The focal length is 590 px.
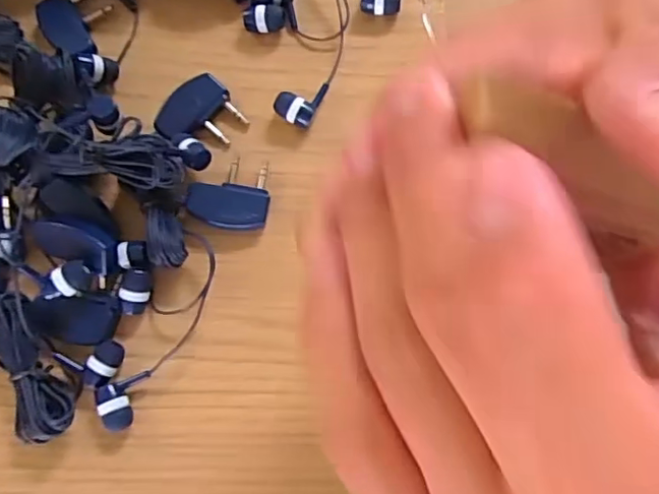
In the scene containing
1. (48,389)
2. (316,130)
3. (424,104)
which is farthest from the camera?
(316,130)

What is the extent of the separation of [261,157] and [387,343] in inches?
6.91

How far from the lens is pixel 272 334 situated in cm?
25.2

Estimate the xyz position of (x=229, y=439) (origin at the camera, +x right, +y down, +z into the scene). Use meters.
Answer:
(-0.040, 0.078, 0.243)

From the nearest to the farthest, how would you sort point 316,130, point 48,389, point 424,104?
point 424,104, point 48,389, point 316,130

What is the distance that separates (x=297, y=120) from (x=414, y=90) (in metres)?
0.150

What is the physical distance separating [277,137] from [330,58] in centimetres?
4.6

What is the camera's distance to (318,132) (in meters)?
0.271

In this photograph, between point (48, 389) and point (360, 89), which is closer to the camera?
point (48, 389)

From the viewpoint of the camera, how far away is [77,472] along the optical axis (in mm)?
246

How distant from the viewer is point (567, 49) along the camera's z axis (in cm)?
12.9

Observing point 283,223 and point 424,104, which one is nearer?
point 424,104

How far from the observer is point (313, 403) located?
0.798 feet

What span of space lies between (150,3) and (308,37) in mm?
79

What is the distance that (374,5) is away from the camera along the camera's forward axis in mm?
276

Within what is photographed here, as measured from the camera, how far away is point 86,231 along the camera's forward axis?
0.245m

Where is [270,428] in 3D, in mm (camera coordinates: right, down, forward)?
(-24, 74, 243)

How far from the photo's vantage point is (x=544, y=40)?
131 millimetres

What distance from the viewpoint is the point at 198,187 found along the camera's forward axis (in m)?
0.258

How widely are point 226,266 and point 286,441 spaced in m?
0.077

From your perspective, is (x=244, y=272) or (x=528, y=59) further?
(x=244, y=272)

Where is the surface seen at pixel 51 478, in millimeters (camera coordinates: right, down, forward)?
(-112, 93, 246)

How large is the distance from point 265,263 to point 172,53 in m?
0.112
